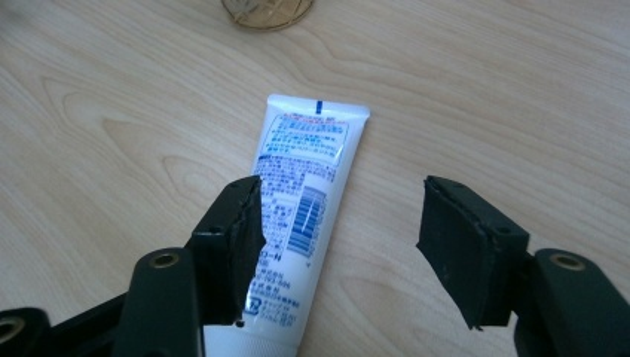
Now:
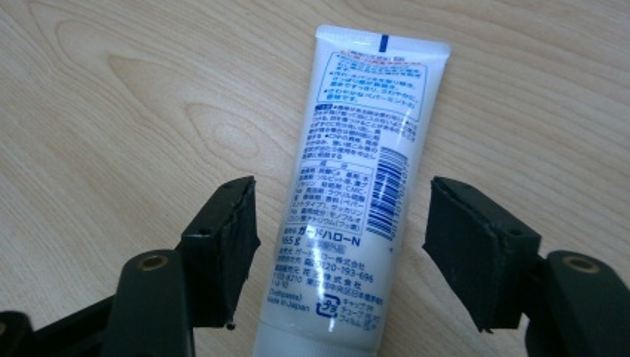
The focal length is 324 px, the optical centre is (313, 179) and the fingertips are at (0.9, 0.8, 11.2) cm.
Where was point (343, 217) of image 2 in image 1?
[269, 239]
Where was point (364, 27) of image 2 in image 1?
[306, 95]
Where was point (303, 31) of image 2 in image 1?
[259, 99]
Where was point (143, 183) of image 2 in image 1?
[123, 221]
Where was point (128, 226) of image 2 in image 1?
[108, 257]
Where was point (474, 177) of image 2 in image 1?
[390, 210]
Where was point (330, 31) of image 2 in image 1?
[278, 99]
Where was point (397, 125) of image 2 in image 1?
[319, 170]
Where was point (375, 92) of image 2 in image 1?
[304, 145]
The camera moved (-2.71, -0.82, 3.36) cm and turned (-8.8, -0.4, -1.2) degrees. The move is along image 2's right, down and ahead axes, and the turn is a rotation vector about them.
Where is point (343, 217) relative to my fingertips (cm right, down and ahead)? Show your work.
In image 1: (269, 239)
Lens distortion: small
Corrected for the turn = (269, 239) rotated by (8.8, 0.4, 1.2) degrees = (271, 188)
Disparity in x = 271 - 343 = -72 px
Pixels from centre = 271 - 313 = -42 px
Depth = (focal length × move right - pixels from centre × move ahead) / disparity = (324 × (-2.71) - (-42) × 3.36) / (-72) = (-878.04 - (-141.12)) / (-72) = -736.92 / (-72) = 10.2 cm
Right of the camera = (x - centre x) × depth / focal length = (343 - 313) × 10.2 / 324 = 0.9 cm
Down from the camera = (y - centre y) × depth / focal length = (217 - 179) × 10.2 / 324 = 1.2 cm
Offset = (right, down, depth) - fingertips = (0.9, 1.2, 10.2) - (0.9, 0.8, 11.2) = (0.0, 0.4, -1.0) cm
Between the fingers? yes
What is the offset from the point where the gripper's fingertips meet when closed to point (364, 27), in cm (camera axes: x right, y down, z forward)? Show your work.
In image 1: (306, 95)
Lens distortion: small
Corrected for the turn = (306, 95) rotated by (8.8, 0.4, 1.2) degrees = (310, 39)
Disparity in x = 310 - 364 = -54 px
Pixels from centre = 310 - 313 = -3 px
Depth = (focal length × move right - pixels from centre × move ahead) / disparity = (324 × (-2.71) - (-3) × 3.36) / (-54) = (-878.04 - (-10.08)) / (-54) = -867.96 / (-54) = 16.1 cm
Right of the camera = (x - centre x) × depth / focal length = (364 - 313) × 16.1 / 324 = 2.5 cm
Down from the camera = (y - centre y) × depth / focal length = (27 - 179) × 16.1 / 324 = -7.6 cm
Offset = (right, down, depth) - fingertips = (2.5, -7.6, 16.1) - (0.9, 0.8, 11.2) = (1.6, -8.4, 4.9) cm
Between the fingers? no
